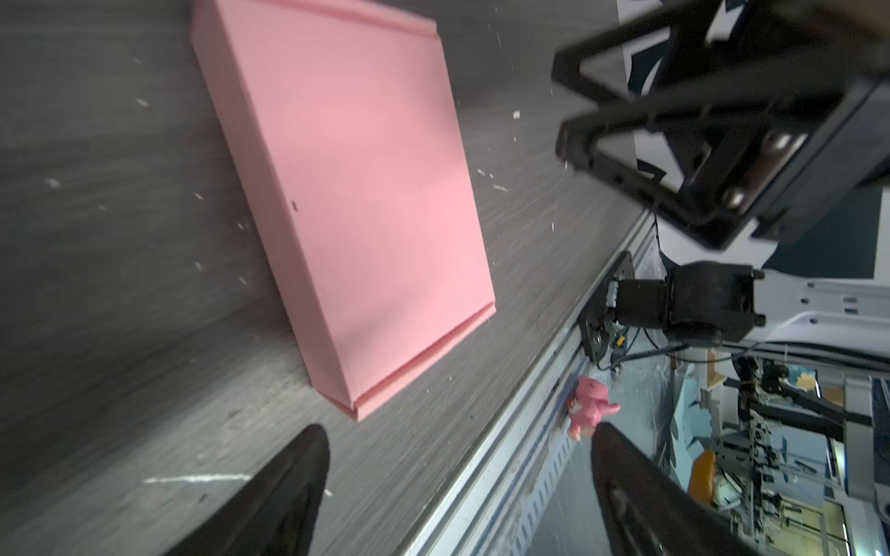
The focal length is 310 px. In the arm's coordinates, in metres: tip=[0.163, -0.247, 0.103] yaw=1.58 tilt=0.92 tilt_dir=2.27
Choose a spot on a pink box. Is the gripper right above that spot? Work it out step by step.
Pink box: pixel (326, 76)
Spot straight below the gripper: (368, 402)
Gap right in the image ≈ -0.021 m
Gap up in the image ≈ 0.122 m
Image right, in the arm's axes = (cos(yaw), sin(yaw)) = (cos(1.58), sin(1.58)) = (-0.009, 1.000)
Image up, in the arm's axes = (-sin(yaw), cos(yaw)) = (-1.000, -0.009)
Move = gap right × image right + gap up × image up = -0.021 × (-0.009, 1.000) + 0.122 × (-1.000, -0.009) = (-0.122, -0.022) m
Target = tip + move = (0.163, -0.247) + (-0.122, -0.022) = (0.041, -0.269) m
Length of the move = √((-0.122)² + (-0.022)²) = 0.124 m
Lined up (within 0.02 m)? 0.124 ≥ 0.02, so no
